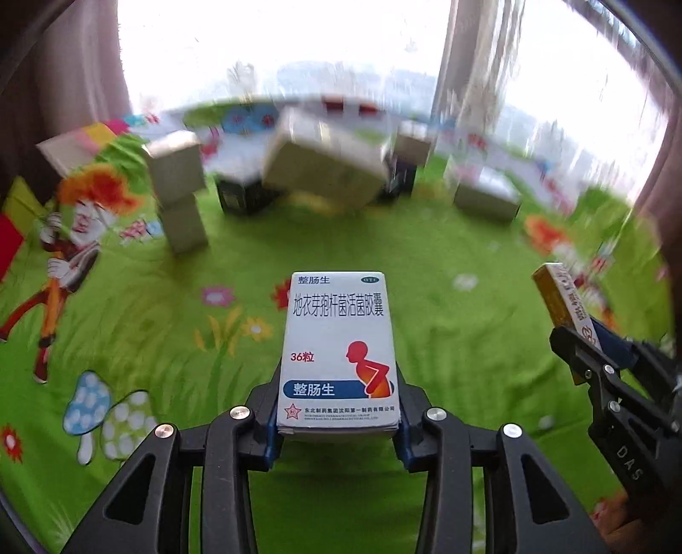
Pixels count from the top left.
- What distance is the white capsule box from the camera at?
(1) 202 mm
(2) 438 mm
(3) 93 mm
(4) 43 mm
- (3) 93 mm
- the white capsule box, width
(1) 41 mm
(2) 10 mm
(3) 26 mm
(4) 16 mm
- (1) 41 mm
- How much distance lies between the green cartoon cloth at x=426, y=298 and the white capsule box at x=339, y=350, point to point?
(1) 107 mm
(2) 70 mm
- (1) 107 mm
